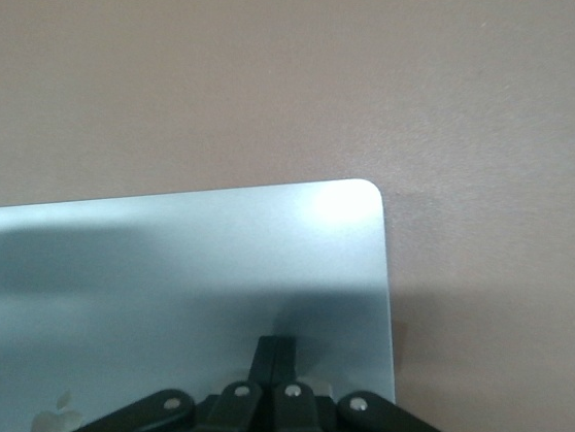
Operator: what is distance of the faint logo seen at x=57, y=424 to the camera
Tell me briefly.
Robot: Roughly 0.194 m.
Operator: what's the real distance the lid seen at x=180, y=268 to the faint logo seen at x=57, y=424
Tell me briefly.
Robot: Estimated: 0.097 m.
Operator: Tell me the distance between the camera and the lid seen at x=180, y=268. Tell me briefly.
Robot: Close to 0.187 m.
Operator: distance from camera to the spot at x=337, y=254? Tell me briefly.
Robot: 0.172 m.
